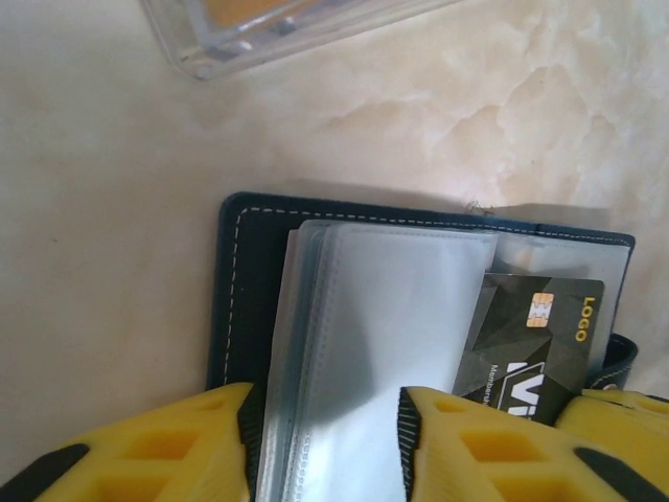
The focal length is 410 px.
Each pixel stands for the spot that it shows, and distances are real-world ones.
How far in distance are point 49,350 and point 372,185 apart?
7.7 cm

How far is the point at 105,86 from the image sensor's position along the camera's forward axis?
0.07m

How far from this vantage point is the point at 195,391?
0.300 ft

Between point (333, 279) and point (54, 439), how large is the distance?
0.206 feet

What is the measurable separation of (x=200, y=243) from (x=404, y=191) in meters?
0.05

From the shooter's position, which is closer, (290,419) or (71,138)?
(71,138)

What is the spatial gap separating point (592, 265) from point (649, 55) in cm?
8.9

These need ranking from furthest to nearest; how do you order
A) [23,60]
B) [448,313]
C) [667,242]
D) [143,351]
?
[667,242] → [448,313] → [143,351] → [23,60]

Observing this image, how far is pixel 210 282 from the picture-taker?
0.09 m

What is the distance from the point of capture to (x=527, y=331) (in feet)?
0.41

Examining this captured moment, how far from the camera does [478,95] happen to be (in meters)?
0.11

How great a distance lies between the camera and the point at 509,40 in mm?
116

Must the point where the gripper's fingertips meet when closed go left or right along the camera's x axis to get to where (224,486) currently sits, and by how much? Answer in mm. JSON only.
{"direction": "left", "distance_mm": 17}

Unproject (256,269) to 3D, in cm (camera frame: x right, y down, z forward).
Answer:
(-1.5, 0.3, 8.9)

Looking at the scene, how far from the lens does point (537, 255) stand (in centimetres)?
12.5

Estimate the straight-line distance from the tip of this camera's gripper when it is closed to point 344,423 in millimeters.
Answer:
10

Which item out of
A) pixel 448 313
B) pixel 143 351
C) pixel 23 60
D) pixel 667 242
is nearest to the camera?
pixel 23 60

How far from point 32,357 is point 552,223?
157 mm

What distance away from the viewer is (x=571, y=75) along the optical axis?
134mm

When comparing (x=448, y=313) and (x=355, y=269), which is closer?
(x=355, y=269)

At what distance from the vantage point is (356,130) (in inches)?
3.81

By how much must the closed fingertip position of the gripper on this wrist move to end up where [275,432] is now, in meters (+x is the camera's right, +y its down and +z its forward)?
(-0.013, 0.007, 0.000)

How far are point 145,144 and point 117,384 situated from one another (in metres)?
0.05

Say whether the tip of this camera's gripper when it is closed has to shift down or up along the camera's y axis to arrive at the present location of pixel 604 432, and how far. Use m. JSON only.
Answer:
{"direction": "down", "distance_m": 0.021}

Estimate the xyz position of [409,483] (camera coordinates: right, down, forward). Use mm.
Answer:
(17, 47, 84)

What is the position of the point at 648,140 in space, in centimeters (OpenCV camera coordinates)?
(13.5, -4.8, 17.1)
